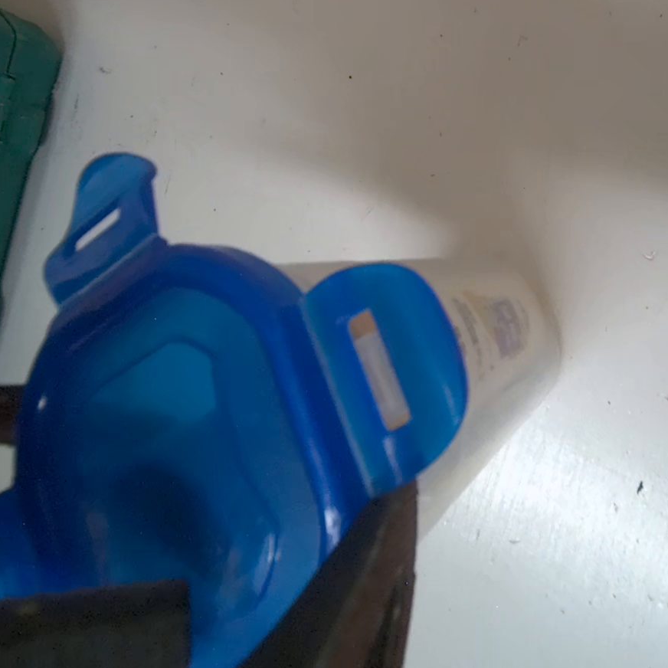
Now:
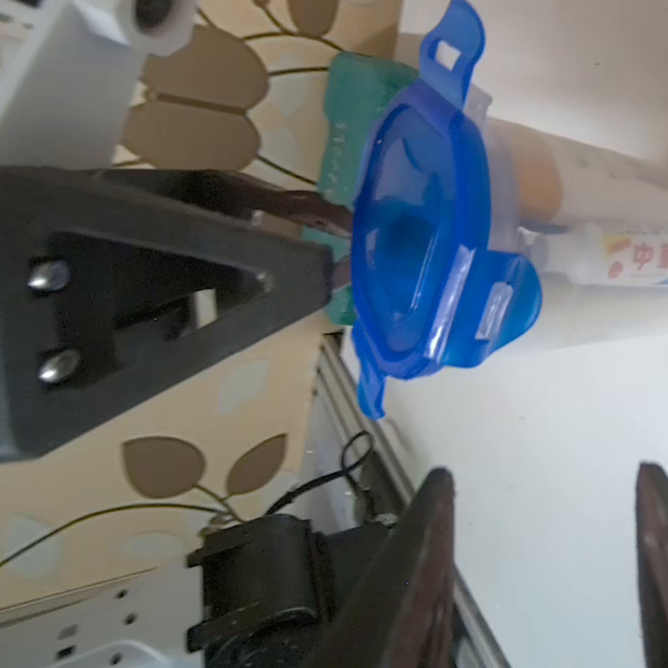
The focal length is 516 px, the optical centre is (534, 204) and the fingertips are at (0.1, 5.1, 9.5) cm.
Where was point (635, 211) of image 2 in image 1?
[455, 292]
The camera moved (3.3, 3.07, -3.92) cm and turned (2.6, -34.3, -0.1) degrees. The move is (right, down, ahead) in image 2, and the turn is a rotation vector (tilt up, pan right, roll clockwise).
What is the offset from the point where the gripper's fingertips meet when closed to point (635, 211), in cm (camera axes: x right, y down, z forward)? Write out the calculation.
Match in image 1: (455, 292)
Lens distortion: small
Corrected for the turn = (455, 292) rotated by (-2.6, 34.3, 0.1) degrees = (782, 327)
Shift in x = 782 − 635 = 147 px
Pixels from centre = 782 − 534 = 248 px
Depth = (focal length × move right − pixels from centre × move ahead) / shift = (516 × 3.3 − 248 × (-3.92)) / 147 = (1702.8 − (-972.16)) / 147 = 2674.96 / 147 = 18.2 cm
Right of the camera = (x − centre x) × depth / focal length = (635 − 534) × 18.2 / 516 = 3.6 cm
Down from the camera = (y − centre y) × depth / focal length = (211 − 204) × 18.2 / 516 = 0.2 cm
From the fingertips = (right, down, depth) − fingertips = (3.6, 0.2, 18.2) − (0.1, 5.1, 9.5) = (3.5, -4.9, 8.7) cm
Between the fingers? no
